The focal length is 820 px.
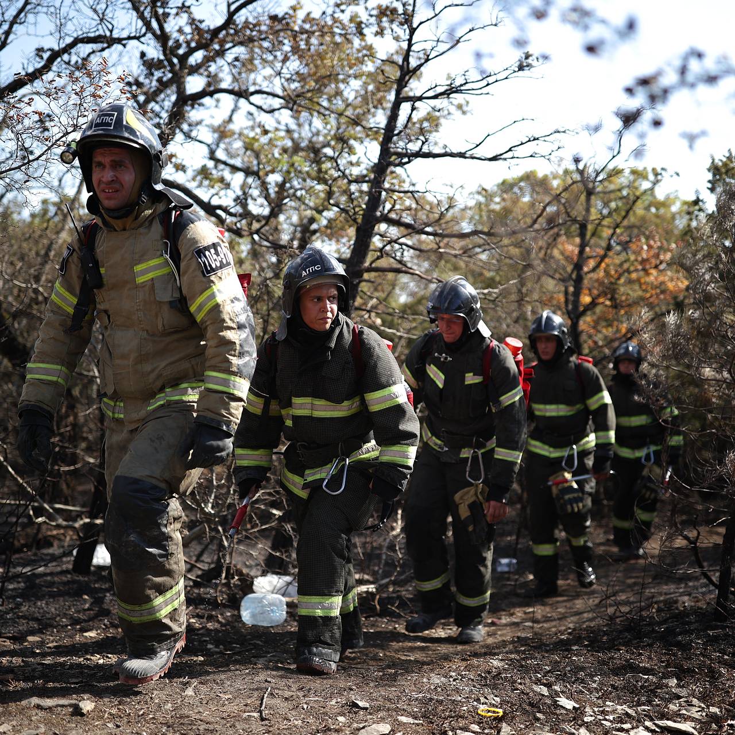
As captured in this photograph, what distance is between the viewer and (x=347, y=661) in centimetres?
434

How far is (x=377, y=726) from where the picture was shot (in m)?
3.20

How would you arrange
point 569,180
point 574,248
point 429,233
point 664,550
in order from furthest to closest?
1. point 574,248
2. point 569,180
3. point 429,233
4. point 664,550

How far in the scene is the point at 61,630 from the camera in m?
4.95

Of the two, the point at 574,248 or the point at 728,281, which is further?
the point at 574,248

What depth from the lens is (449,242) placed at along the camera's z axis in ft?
22.0

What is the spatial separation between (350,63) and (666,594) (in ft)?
16.6

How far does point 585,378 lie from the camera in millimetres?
6797

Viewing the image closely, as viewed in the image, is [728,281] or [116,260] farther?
[728,281]

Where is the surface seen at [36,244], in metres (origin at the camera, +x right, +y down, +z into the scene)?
(-3.20, -1.19, 7.91)

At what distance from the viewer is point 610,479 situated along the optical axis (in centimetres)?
920

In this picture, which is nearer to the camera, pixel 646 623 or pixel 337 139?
pixel 646 623

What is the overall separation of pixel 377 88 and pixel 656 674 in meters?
5.29

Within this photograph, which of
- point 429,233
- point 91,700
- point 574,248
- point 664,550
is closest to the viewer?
point 91,700

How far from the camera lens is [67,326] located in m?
3.93

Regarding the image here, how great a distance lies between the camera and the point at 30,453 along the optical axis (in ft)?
12.2

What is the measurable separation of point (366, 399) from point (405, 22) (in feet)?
12.1

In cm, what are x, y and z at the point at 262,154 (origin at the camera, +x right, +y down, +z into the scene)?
(-100, -203, 783)

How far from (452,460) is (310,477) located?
1.55 meters

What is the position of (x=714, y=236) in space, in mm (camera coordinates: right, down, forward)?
(2136, -807, 5043)

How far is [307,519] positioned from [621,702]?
1662 mm

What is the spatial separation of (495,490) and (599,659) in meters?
1.21

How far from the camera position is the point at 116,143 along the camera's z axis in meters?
3.69
